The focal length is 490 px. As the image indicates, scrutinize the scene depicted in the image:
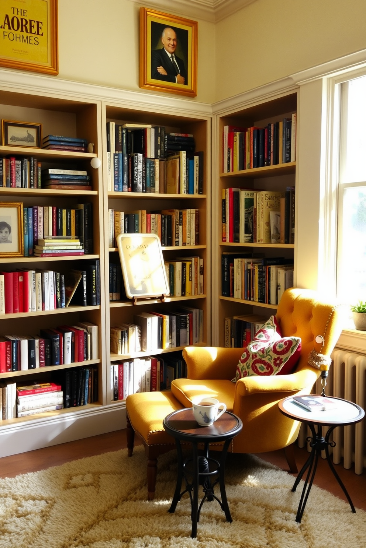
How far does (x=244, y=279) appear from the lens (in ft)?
11.3

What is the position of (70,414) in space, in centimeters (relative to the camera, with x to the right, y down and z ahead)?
(-72, 90, 314)

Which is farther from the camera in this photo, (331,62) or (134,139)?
(134,139)

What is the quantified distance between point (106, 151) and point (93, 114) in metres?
0.24

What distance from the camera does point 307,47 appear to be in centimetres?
289

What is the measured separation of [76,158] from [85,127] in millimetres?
248

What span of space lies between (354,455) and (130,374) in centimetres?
151

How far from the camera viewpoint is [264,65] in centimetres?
321

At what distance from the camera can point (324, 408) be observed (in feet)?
7.32

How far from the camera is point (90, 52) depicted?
3.10 m

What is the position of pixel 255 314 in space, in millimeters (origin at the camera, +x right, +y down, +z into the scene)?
(557, 309, 3746)

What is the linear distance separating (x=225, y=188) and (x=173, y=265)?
2.26 ft

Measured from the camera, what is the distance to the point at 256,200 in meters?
3.32

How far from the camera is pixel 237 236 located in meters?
3.53

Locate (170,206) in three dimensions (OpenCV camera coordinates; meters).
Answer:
(-0.10, -0.54, 3.89)

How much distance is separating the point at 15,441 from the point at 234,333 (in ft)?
5.36

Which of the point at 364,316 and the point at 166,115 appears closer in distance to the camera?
the point at 364,316

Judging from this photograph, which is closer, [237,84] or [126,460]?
[126,460]

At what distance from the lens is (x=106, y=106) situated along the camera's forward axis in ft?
10.3

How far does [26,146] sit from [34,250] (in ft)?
2.11

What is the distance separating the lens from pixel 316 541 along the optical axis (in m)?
2.12
